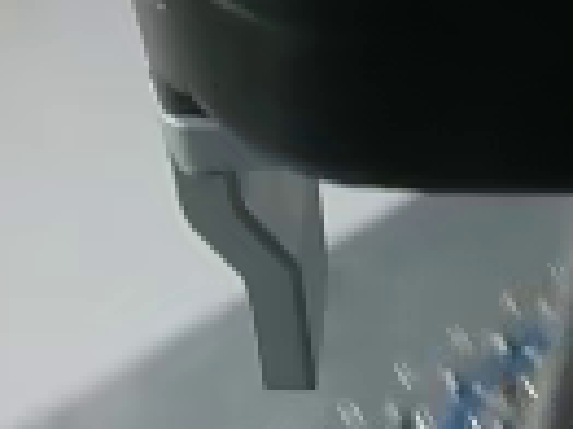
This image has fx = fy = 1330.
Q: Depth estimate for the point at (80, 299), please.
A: 15.1 inches
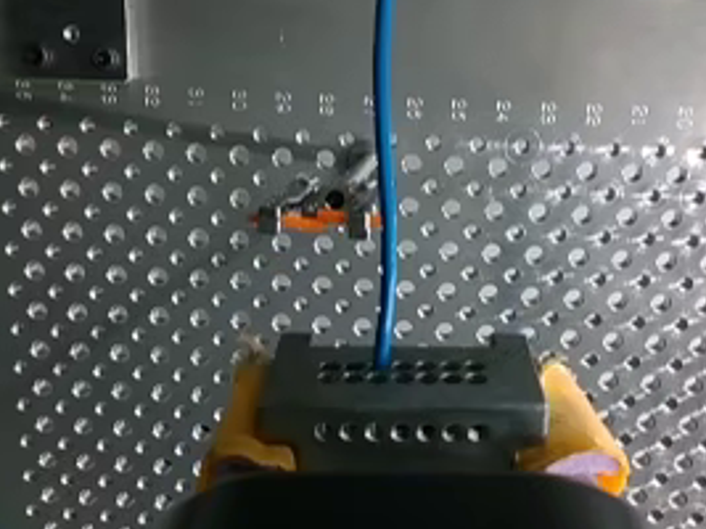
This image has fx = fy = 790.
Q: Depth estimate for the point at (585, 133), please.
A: 14.0 inches
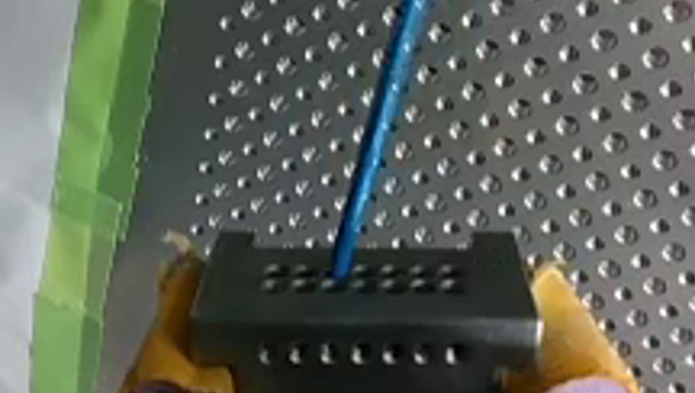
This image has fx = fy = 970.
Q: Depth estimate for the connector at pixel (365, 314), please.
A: 4.6 inches
